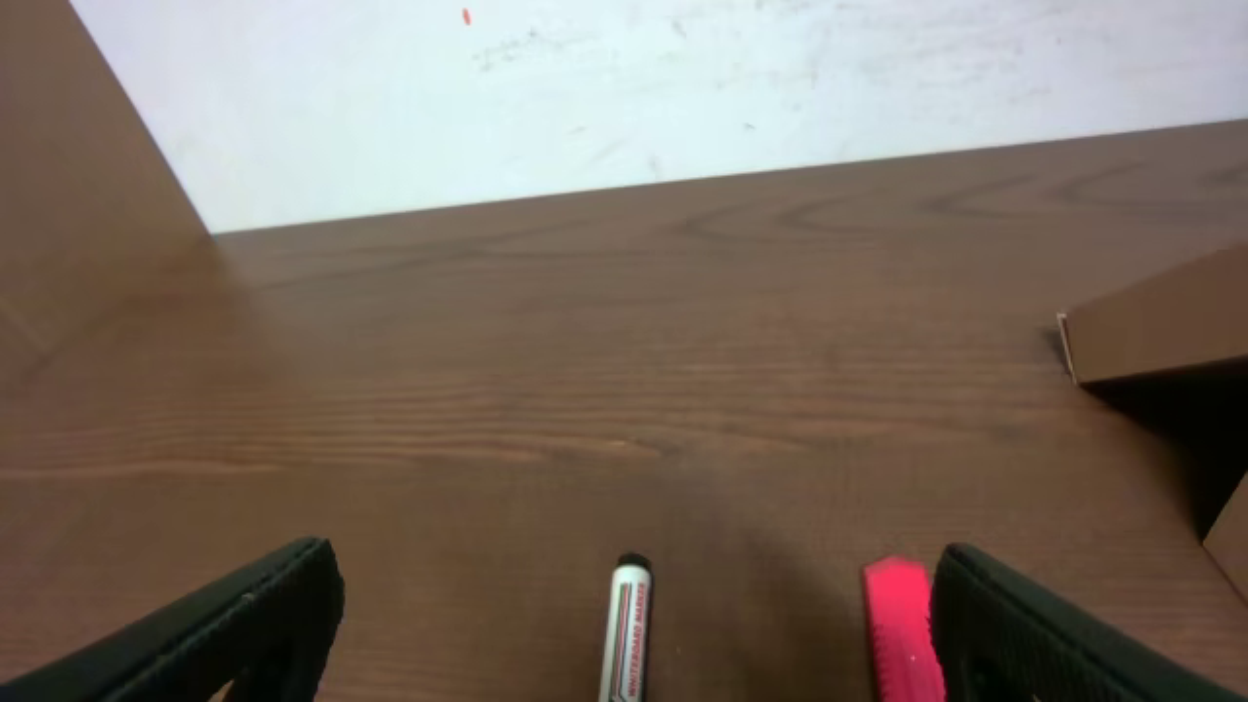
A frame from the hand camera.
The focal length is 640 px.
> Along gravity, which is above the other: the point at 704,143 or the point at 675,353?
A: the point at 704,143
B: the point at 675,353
A
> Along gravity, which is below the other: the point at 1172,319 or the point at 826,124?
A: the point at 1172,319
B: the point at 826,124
B
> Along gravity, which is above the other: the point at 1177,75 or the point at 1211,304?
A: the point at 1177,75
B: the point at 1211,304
B
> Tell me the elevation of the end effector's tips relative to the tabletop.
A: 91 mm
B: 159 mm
B
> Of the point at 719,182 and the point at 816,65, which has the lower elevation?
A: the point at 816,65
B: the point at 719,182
B
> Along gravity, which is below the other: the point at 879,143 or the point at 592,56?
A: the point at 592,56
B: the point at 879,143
B
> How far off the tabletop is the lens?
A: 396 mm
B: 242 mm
B
